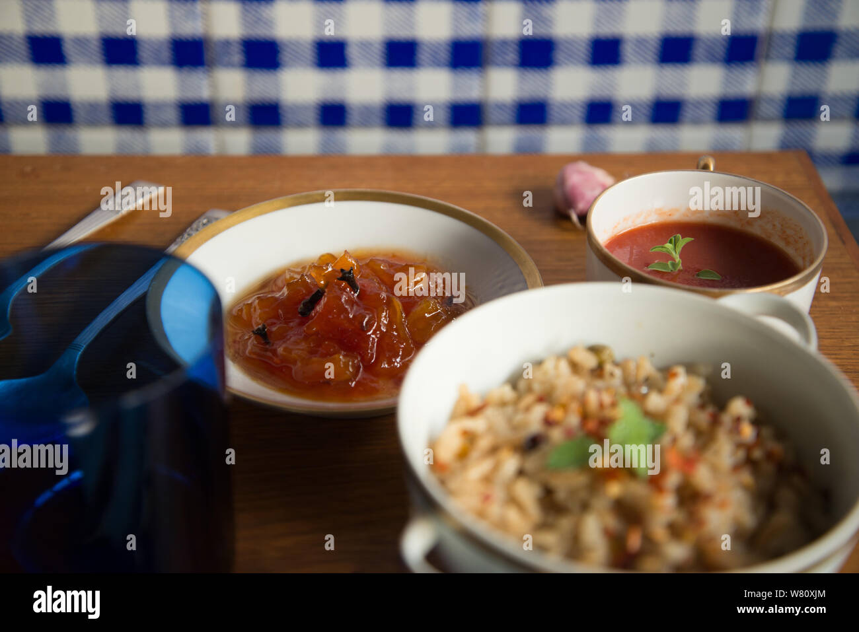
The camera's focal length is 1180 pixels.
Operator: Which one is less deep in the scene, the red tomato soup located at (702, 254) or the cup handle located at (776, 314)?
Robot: The cup handle.
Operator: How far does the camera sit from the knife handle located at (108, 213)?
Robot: Approx. 67.2 cm.
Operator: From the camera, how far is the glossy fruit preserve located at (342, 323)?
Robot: Approx. 55.4 cm.
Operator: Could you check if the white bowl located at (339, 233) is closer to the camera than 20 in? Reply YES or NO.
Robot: NO.
